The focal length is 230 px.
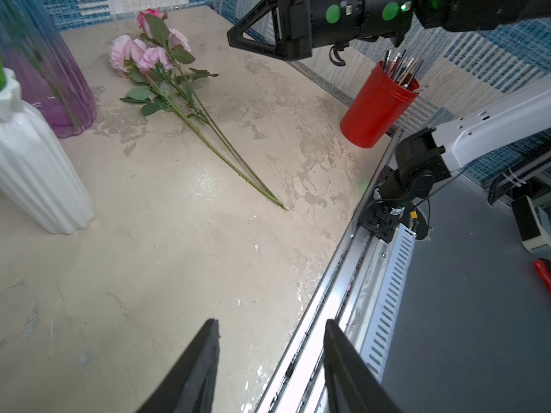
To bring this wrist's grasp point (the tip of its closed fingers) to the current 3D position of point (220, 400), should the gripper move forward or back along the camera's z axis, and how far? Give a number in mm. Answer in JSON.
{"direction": "forward", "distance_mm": 164}

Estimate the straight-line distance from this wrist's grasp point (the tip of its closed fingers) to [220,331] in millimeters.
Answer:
231

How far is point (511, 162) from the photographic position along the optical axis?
23.86 inches

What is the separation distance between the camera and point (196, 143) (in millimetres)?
436

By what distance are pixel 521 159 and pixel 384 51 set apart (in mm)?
432

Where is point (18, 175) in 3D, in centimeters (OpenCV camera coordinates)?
(-23.1, -2.6, 20.4)

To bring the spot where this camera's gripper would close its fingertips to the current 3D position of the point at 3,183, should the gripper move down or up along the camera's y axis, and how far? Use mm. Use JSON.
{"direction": "up", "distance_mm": 68}

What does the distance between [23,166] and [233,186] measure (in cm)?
25.7

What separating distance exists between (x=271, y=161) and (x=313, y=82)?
1.163 ft

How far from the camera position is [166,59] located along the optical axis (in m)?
0.464

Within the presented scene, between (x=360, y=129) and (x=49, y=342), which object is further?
(x=360, y=129)

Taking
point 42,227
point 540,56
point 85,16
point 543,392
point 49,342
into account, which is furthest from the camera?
point 85,16

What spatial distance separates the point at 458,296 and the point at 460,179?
35.3cm

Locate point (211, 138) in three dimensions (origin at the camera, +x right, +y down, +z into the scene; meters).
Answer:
(-0.127, -0.125, 0.453)

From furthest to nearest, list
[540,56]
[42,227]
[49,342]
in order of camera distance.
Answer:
[540,56], [42,227], [49,342]

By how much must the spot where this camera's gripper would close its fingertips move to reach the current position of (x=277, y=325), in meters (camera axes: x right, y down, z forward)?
(0.002, 0.103, 0.220)

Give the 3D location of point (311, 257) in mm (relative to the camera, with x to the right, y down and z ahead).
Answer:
(58, 78, 386)

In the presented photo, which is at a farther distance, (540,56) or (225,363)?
(540,56)

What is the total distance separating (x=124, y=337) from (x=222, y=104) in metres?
0.435

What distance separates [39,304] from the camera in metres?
0.254

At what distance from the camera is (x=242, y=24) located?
27.3cm

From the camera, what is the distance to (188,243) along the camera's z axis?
13.23 inches

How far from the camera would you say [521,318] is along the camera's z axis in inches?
17.70

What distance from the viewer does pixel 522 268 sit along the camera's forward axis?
1.715 feet

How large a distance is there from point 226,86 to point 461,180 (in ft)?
2.198

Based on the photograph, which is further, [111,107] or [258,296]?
[111,107]

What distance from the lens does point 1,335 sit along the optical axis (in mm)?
234
